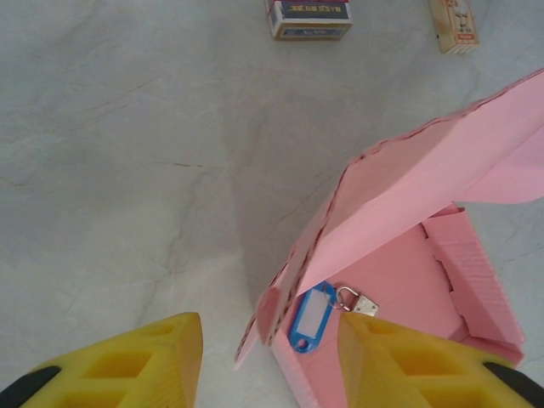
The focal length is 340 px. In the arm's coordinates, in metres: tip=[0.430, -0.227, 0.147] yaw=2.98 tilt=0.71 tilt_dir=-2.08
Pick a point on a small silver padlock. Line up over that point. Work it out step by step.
Small silver padlock: at (361, 305)
Spot straight below the gripper: (212, 299)
Offset right in the picture ≈ 0.102 m
Offset up in the picture ≈ -0.007 m
Picture right, in the arm's axes = (cos(yaw), sin(yaw)) = (cos(2.98), sin(2.98)) = (-0.987, 0.161)
Picture up, in the arm's axes = (-sin(yaw), cos(yaw)) = (-0.161, -0.987)
Move = offset right · picture right + offset up · picture up = 0.102 · (-0.987, 0.161) + (-0.007) · (-0.161, -0.987) = (-0.100, 0.023) m
Target = tip + move = (0.430, -0.227) + (-0.100, 0.023) = (0.330, -0.204) m
Length of the move = √((-0.100)² + 0.023²) = 0.103 m
Lined up before moving (within 0.02 m)? 0.103 ≥ 0.02, so no
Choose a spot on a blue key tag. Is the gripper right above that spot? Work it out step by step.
Blue key tag: at (318, 301)
Spot straight below the gripper: (212, 299)
Offset right in the picture ≈ 0.070 m
Offset up in the picture ≈ -0.003 m
Picture right, in the arm's axes = (cos(yaw), sin(yaw)) = (cos(2.98), sin(2.98)) = (-0.987, 0.161)
Picture up, in the arm's axes = (-sin(yaw), cos(yaw)) = (-0.161, -0.987)
Move = offset right · picture right + offset up · picture up = 0.070 · (-0.987, 0.161) + (-0.003) · (-0.161, -0.987) = (-0.069, 0.014) m
Target = tip + move = (0.430, -0.227) + (-0.069, 0.014) = (0.361, -0.213) m
Length of the move = √((-0.069)² + 0.014²) = 0.070 m
Lined up (within 0.02 m)? 0.070 ≥ 0.02, so no
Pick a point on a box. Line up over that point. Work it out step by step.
Box: at (293, 20)
Spot straight below the gripper: (212, 299)
Offset right in the picture ≈ 0.048 m
Offset up in the picture ≈ 0.191 m
Picture right, in the arm's axes = (cos(yaw), sin(yaw)) = (cos(2.98), sin(2.98)) = (-0.987, 0.161)
Picture up, in the arm's axes = (-sin(yaw), cos(yaw)) = (-0.161, -0.987)
Move = offset right · picture right + offset up · picture up = 0.048 · (-0.987, 0.161) + 0.191 · (-0.161, -0.987) = (-0.078, -0.181) m
Target = tip + move = (0.430, -0.227) + (-0.078, -0.181) = (0.352, -0.408) m
Length of the move = √((-0.078)² + (-0.181)²) = 0.197 m
Lined up before moving (within 0.02 m)? 0.197 ≥ 0.02, so no
